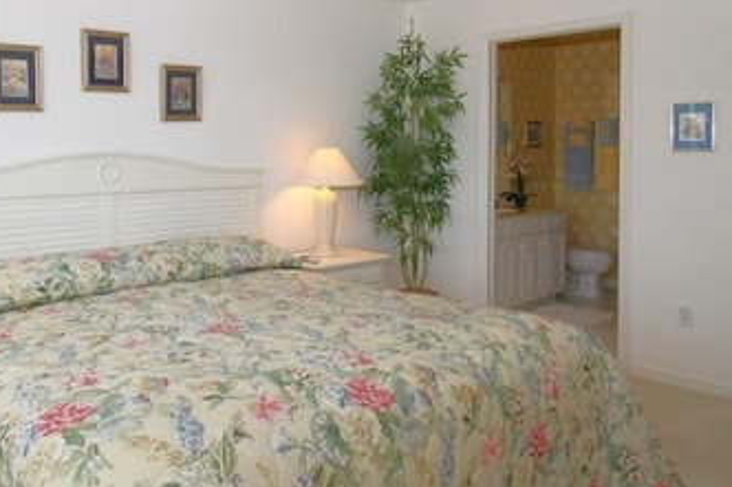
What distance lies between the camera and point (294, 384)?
1.81 m

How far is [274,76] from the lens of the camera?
4114mm

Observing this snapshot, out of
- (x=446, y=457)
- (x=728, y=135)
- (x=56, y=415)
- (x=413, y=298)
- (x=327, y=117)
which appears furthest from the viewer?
(x=327, y=117)

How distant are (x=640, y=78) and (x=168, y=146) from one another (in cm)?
271

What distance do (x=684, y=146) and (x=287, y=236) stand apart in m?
2.33

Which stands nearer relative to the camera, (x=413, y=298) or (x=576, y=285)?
(x=413, y=298)

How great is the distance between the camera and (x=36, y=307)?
2602 millimetres

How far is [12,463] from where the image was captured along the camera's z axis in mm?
1519

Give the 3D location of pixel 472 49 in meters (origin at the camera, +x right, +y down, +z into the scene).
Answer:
(0.72, -1.34, 4.61)

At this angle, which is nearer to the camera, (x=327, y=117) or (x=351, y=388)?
(x=351, y=388)

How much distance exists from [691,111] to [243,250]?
2.54m

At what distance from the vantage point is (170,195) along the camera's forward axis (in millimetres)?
3610

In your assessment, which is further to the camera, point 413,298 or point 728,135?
point 728,135

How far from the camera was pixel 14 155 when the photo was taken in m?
3.00

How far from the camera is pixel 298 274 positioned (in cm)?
343

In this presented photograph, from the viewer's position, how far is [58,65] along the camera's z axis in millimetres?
3089

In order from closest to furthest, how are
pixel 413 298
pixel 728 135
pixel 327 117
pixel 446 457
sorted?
pixel 446 457
pixel 413 298
pixel 728 135
pixel 327 117

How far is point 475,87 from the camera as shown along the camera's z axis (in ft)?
15.3

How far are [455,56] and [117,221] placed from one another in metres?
2.52

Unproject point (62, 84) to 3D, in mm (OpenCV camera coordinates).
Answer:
(-1496, -779, 3120)

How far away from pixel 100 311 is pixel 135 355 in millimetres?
614

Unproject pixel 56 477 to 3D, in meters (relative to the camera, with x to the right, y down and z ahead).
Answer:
(-0.66, 0.49, 1.43)

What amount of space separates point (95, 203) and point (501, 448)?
2.24 meters
